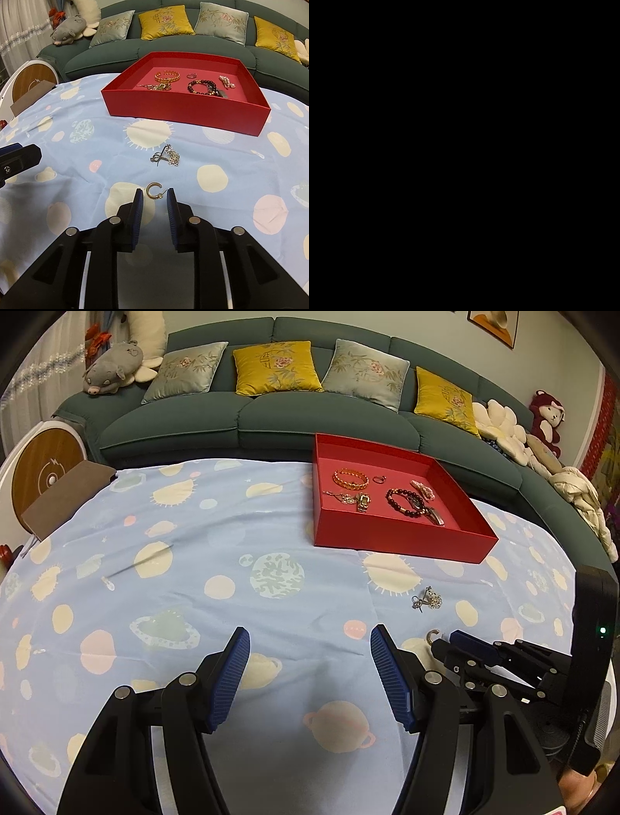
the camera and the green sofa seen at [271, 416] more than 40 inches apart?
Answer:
No.
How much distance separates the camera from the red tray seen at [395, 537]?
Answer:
Roughly 9.5 inches.
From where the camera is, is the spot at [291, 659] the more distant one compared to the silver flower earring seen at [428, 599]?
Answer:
No.
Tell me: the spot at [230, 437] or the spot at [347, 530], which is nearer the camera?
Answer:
The spot at [347, 530].
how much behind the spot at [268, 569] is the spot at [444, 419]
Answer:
Roughly 27.8 inches.
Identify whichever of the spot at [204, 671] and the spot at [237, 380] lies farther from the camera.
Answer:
The spot at [237, 380].
